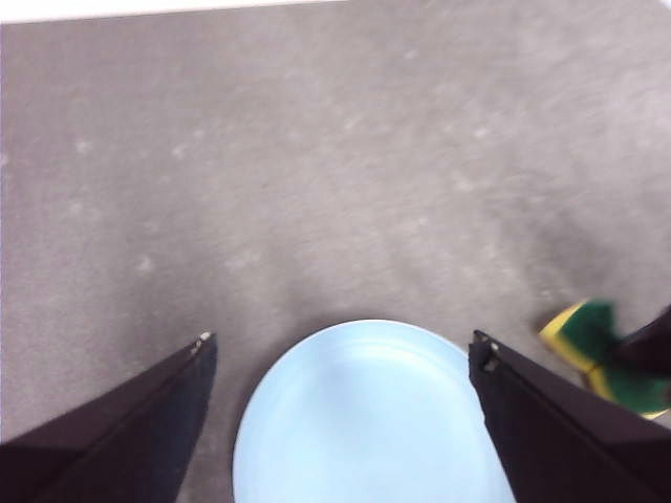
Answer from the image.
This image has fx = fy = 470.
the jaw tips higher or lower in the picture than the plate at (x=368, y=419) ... higher
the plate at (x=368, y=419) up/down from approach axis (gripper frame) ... down: 6 inches
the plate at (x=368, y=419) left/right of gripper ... right
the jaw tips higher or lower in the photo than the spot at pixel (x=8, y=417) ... higher
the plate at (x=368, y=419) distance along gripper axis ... 7 inches
